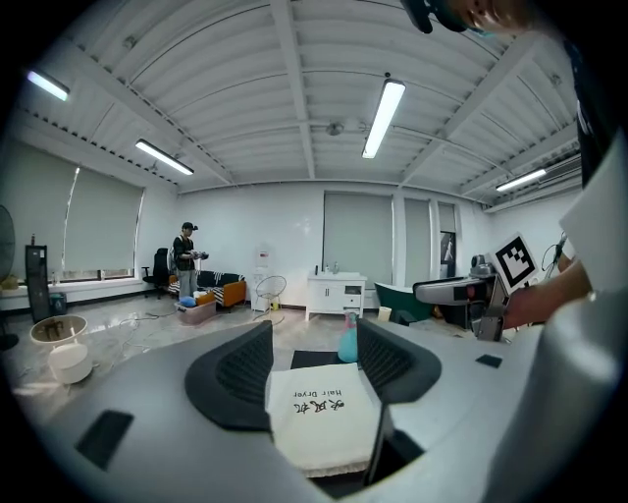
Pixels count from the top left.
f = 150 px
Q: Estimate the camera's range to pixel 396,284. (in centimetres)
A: 277.9 cm
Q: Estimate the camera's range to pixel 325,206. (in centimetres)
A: 305.9 cm
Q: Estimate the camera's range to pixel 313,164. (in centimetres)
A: 231.6 cm
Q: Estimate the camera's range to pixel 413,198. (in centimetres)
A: 288.8 cm
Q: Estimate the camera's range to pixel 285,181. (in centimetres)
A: 288.3 cm
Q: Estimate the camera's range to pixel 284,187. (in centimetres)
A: 301.8 cm
